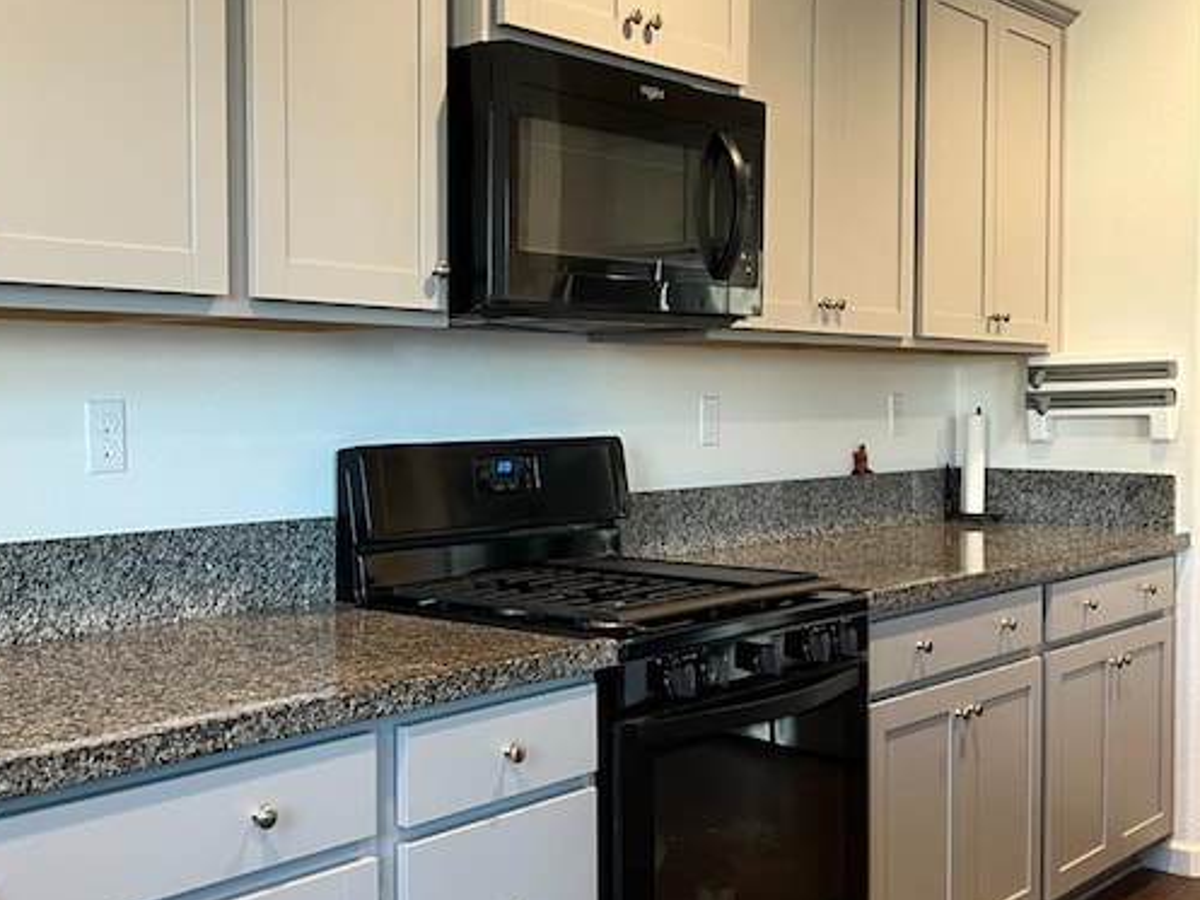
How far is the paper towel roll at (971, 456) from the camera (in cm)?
432.0
